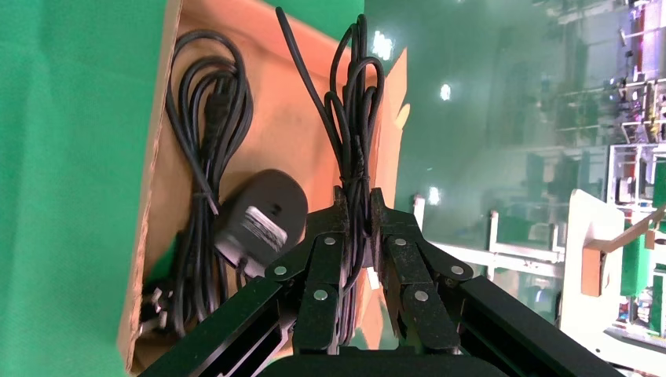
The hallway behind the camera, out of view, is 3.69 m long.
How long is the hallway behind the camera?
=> 3.69 m
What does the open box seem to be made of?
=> Brown cardboard
So how far away from us is the spot at <263, 216> in this picture? Round it. Reply in plain English.
=> It's about 29 cm away.
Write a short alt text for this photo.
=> A black gripper holds a bundled black cable over an open cardboard box with another cable inside.
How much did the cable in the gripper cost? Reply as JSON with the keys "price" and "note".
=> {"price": null, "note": "The photo doesn't show what the cable cost."}
